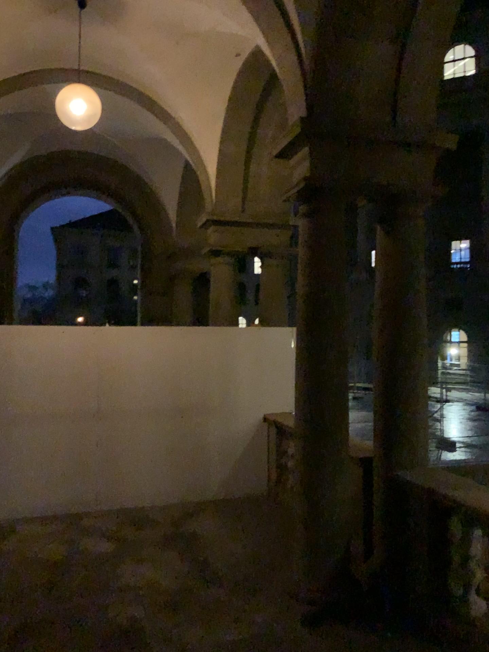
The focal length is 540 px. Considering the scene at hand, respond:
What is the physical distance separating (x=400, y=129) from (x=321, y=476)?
2.68 m

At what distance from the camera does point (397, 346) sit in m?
4.20

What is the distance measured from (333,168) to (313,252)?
2.10 ft

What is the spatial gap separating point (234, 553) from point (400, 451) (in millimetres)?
1807

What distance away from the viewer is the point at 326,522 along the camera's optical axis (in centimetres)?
390

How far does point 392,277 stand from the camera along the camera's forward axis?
13.9 ft

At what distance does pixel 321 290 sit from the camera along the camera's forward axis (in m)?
4.00

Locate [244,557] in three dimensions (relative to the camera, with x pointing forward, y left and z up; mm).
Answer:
(4723, -9, -2071)

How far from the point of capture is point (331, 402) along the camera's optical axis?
3.94m

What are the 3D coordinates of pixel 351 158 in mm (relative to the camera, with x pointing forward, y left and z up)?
(4078, -808, 1205)

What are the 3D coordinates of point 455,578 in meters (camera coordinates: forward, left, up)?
(3.48, -1.36, -1.66)

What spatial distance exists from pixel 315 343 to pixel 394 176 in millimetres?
1426

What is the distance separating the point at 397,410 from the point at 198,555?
85.9 inches

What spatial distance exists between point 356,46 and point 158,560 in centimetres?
442

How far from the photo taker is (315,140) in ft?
13.0

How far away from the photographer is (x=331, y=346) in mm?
3957

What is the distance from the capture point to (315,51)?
388 cm

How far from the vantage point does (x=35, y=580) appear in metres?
4.33
